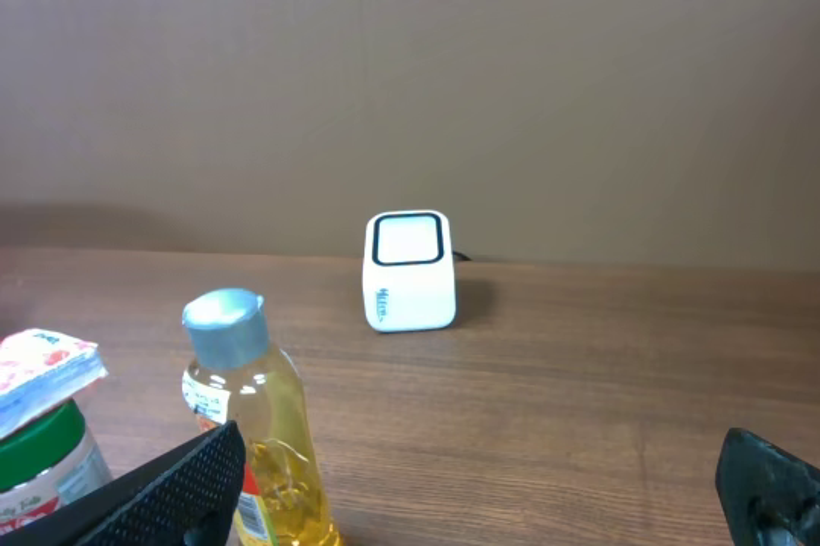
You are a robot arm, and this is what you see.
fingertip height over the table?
19.1cm

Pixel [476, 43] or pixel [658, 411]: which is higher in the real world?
Pixel [476, 43]

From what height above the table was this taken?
26.3cm

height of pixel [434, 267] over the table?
6.3cm

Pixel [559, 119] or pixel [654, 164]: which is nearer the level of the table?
Pixel [654, 164]

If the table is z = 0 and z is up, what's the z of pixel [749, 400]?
0.0cm

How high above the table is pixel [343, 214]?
5.9cm

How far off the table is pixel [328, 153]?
13.9cm

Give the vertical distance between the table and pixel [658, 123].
17.5cm

